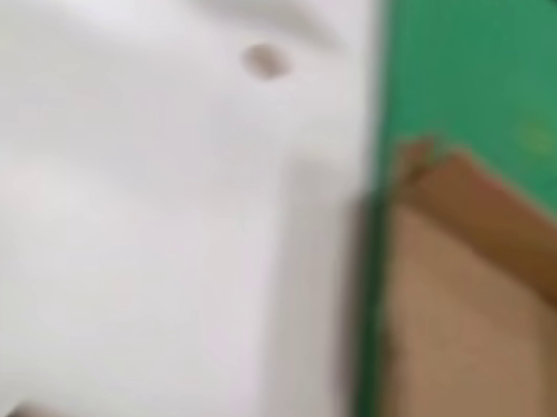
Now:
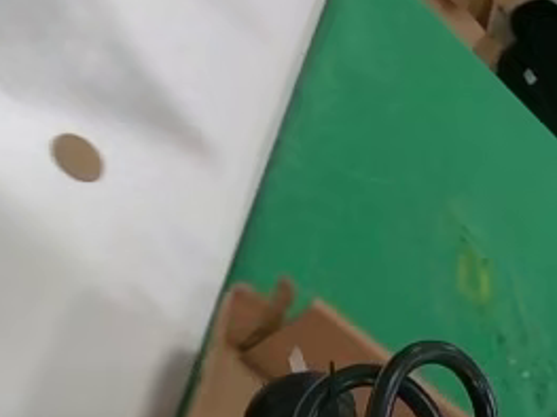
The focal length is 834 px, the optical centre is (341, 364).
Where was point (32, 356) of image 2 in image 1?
[277, 197]
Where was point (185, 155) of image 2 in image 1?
[327, 54]
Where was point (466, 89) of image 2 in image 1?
out of view
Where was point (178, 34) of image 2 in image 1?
out of view
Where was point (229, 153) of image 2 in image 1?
[354, 50]
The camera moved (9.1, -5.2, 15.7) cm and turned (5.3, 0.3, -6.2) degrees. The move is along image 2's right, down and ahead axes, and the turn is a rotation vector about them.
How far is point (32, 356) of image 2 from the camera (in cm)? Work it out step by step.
Same point in image 1: (277, 197)
Lens distortion: small
With the camera's turn undone = (277, 197) rotated by (-5.3, -0.3, 6.2) degrees = (288, 270)
Shift in x = 288 - 32 = 256 px
Pixels from centre = 288 - 341 = -53 px
Depth = (focal length * move right - pixels from centre * move ahead) / shift = (834 * 9.1 - (-53) * 15.7) / 256 = (7589.4 - (-832.1)) / 256 = 8421.5 / 256 = 32.9 cm
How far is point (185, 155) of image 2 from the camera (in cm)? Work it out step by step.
Same point in image 1: (327, 54)
Lens distortion: small
With the camera's turn undone = (327, 54) rotated by (-5.3, -0.3, 6.2) degrees = (352, 139)
Shift in x = 352 - 185 = 167 px
Pixels from centre = 352 - 341 = 11 px
Depth = (focal length * move right - pixels from centre * move ahead) / shift = (834 * 9.1 - 11 * 15.7) / 167 = (7589.4 - 172.7) / 167 = 7416.7 / 167 = 44.4 cm
